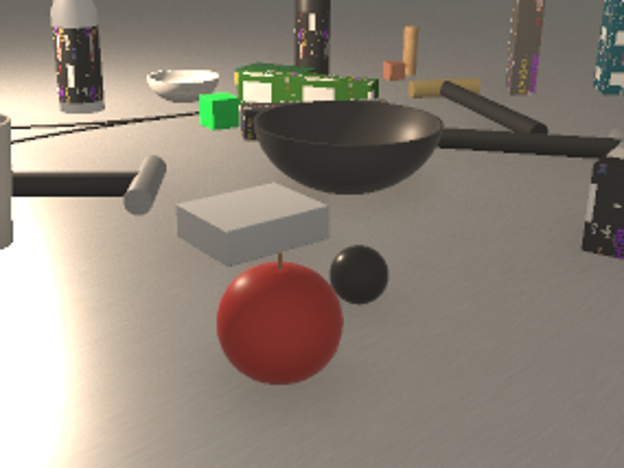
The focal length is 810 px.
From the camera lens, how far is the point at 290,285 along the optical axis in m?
0.461

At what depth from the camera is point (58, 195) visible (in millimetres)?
793

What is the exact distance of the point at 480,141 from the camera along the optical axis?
96.1 centimetres

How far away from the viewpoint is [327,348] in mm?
466

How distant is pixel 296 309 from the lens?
1.487 ft

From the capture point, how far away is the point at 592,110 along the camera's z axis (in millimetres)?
1190

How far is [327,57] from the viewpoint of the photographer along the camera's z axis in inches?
53.64

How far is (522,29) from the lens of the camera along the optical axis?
4.094 ft

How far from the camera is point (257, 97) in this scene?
3.849ft
